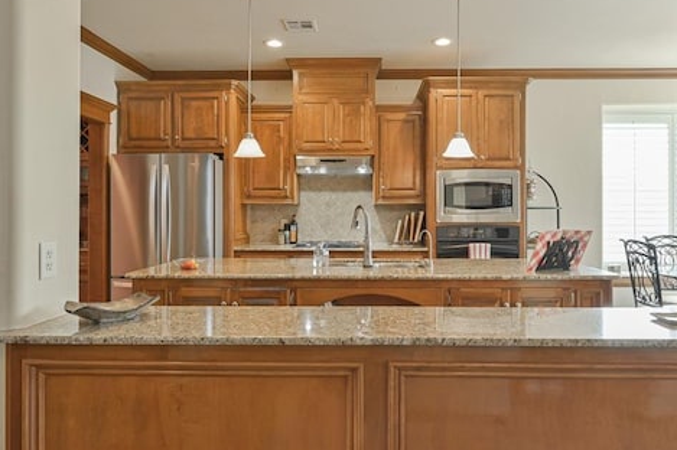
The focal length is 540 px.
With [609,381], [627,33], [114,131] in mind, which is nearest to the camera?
[609,381]

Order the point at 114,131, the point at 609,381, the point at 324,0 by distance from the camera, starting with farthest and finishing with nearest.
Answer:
the point at 114,131 → the point at 324,0 → the point at 609,381

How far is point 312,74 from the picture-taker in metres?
4.99

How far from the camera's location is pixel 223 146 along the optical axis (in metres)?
4.90

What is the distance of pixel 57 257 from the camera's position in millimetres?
1652

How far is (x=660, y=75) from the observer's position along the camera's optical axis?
5270 millimetres

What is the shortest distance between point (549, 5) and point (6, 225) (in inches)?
138

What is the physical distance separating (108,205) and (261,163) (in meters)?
1.42

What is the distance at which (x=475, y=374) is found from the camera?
1441 millimetres

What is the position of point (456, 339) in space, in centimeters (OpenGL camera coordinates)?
(31, -30, -141)

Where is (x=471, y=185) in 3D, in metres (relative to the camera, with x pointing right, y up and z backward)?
(1.21, 0.36, -4.86)

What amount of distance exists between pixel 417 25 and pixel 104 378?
3407mm

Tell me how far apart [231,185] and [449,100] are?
2127 mm

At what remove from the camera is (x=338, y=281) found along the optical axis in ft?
9.95

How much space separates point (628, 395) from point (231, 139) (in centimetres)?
408

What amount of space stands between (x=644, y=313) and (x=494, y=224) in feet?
10.5

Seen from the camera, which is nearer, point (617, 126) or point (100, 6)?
point (100, 6)

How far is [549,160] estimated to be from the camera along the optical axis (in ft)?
17.9

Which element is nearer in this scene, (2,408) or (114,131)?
(2,408)

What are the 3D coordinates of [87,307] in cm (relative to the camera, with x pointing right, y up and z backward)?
(-70, -23, -156)

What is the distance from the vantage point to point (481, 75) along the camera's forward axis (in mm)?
5211

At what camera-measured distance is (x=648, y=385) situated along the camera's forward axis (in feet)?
4.68

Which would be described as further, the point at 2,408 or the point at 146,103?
the point at 146,103
